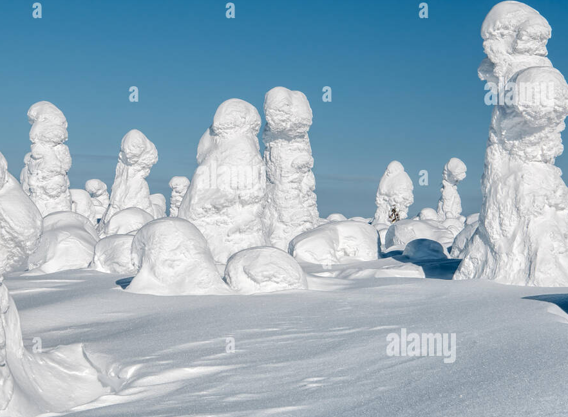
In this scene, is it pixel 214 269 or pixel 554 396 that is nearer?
pixel 554 396

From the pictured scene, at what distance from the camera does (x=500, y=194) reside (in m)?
13.3

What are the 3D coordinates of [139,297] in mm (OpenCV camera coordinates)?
(-2497, 1542, 11836)

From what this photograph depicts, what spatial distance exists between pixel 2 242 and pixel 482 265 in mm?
9427

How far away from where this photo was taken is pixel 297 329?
9.13 metres

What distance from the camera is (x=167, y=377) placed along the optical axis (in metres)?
7.09

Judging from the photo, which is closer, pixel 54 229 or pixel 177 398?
pixel 177 398

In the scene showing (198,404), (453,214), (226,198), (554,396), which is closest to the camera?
(554,396)

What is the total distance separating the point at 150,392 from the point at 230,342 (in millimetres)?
1880

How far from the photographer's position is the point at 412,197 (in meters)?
33.3

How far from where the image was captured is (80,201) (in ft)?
110

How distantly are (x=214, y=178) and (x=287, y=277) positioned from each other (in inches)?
204

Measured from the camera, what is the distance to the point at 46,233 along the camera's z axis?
18910 millimetres

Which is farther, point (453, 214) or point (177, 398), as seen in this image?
point (453, 214)

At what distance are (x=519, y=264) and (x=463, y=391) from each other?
8168mm

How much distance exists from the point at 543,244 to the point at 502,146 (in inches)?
82.1

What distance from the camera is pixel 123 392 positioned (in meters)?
6.64

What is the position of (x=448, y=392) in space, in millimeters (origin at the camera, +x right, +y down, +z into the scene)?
(1235, 1391, 5340)

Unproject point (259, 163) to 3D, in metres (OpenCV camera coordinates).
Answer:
(-0.62, -1.11, 17.22)

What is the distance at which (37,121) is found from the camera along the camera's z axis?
26.1m

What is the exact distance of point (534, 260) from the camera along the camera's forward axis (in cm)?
1271

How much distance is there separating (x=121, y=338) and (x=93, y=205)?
28608 millimetres

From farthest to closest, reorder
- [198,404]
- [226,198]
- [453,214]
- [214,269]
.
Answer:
[453,214] > [226,198] > [214,269] > [198,404]
